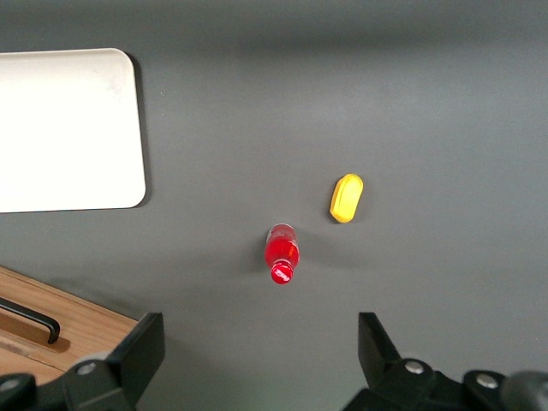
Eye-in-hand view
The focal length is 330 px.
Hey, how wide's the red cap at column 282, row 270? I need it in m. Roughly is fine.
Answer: Somewhere near 0.03 m.
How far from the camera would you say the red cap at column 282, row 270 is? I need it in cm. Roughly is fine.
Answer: I'd estimate 42 cm.
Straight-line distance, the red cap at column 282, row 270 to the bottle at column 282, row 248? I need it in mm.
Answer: ~61 mm
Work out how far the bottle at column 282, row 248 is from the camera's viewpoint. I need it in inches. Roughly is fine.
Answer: About 19 in from the camera.
